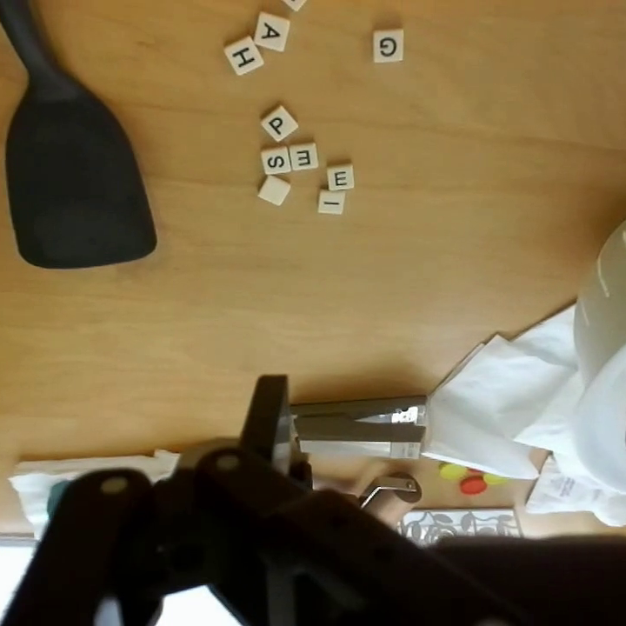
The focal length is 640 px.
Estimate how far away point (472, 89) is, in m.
0.428
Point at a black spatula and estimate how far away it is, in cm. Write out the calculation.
Position in the image: (79, 186)
Opposite edges: (6, 140), (117, 120)
Apparent size = √((117 − 6)² + (140 − 120)²) = 113 px
Real size ≈ 7.2 cm
Depth = focal length × real size ÷ apparent size = 640 × 7.2 ÷ 113 = 40.8 cm
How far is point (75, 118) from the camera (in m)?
0.407
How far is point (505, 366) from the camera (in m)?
0.614
